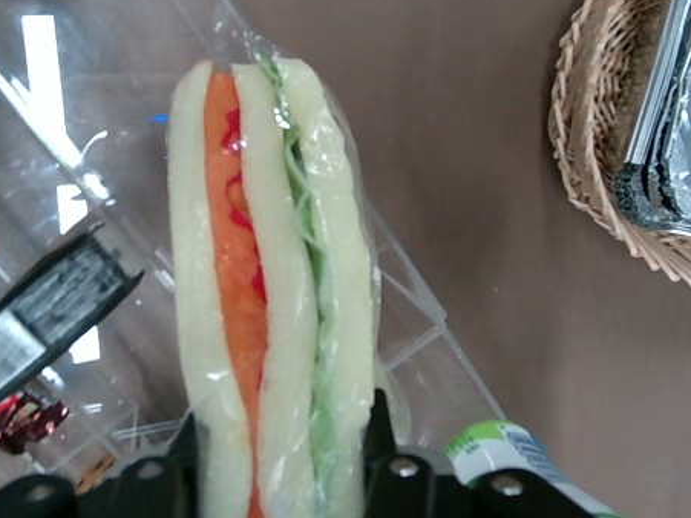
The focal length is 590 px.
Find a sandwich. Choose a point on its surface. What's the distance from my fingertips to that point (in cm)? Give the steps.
Where the fingertips would meet: at (296, 415), depth: about 15.5 cm
Sandwich: at (273, 264), depth: about 13.8 cm
Ahead = object depth - fingertip depth = 13.8 - 15.5 = -1.7 cm
Right of the fingertips: about -0.4 cm
Down from the fingertips: about -4.1 cm
Distance = sqrt(ahead^2 + right^2 + down^2) = sqrt((-1.7)^2 + (-0.4)^2 + (-4.1)^2) = 4.5 cm
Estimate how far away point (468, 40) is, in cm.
36.5
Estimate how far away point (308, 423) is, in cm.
12.8
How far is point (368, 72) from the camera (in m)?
0.356
